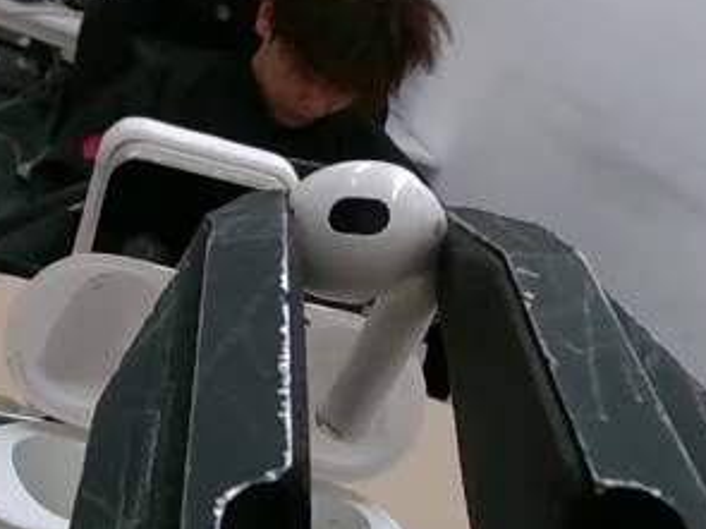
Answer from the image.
[request] How far is it from the spot at pixel (247, 271) over to the single earbud at (367, 233)?
[reply] around 2.6 centimeters
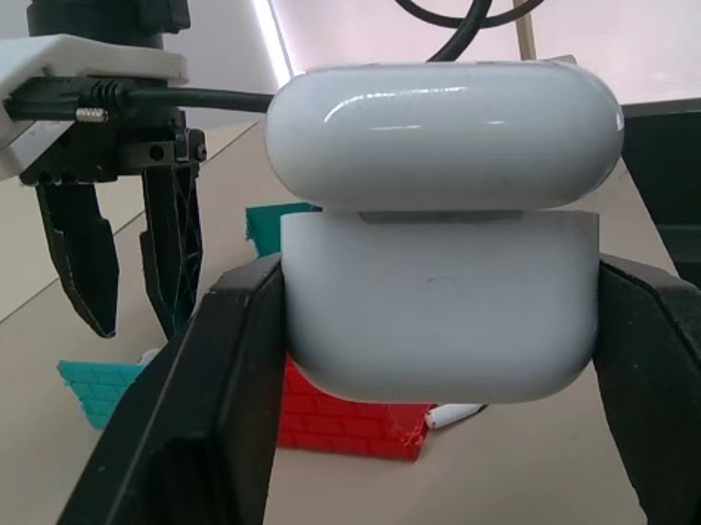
[request] How far is it from the white case at (441, 235) over to the spot at pixel (381, 345)?
[reply] around 1.9 centimeters
